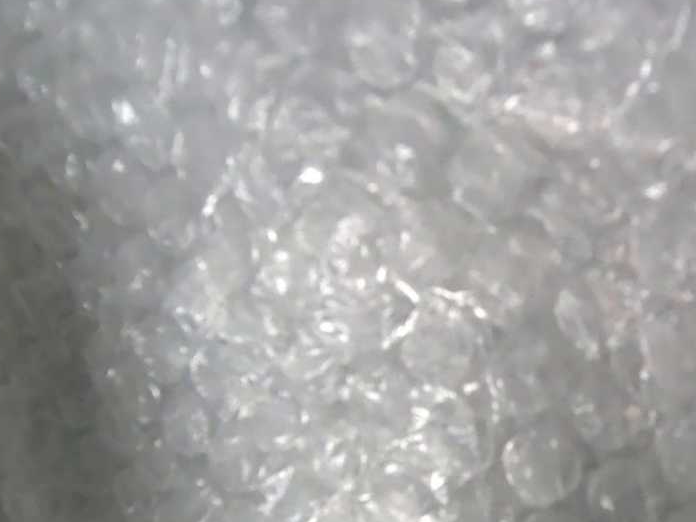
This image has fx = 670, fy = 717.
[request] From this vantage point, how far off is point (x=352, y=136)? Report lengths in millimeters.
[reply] 90 mm
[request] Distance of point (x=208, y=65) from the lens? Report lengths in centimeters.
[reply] 9.8 cm
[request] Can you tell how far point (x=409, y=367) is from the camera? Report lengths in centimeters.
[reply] 9.0 cm
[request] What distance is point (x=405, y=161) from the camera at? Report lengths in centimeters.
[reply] 8.7 cm
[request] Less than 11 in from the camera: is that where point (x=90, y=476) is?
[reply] Yes
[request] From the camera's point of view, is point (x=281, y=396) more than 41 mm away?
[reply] Yes
